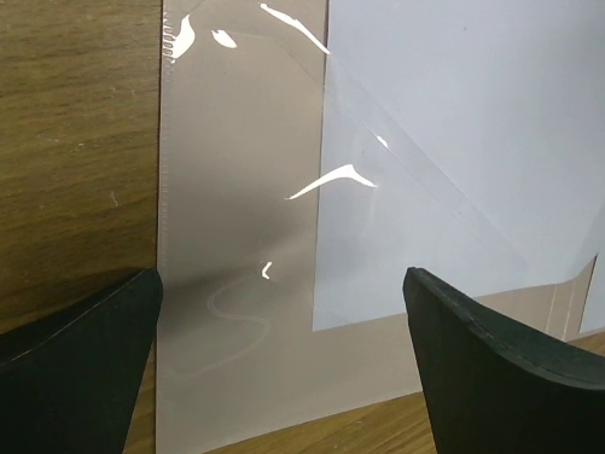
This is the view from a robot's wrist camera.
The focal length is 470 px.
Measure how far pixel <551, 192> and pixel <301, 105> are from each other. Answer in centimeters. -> 16.4
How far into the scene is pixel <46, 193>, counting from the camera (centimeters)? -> 13.2
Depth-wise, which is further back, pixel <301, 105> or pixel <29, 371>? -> pixel <301, 105>
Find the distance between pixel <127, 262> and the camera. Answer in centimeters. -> 14.8
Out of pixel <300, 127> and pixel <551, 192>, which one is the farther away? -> pixel <551, 192>
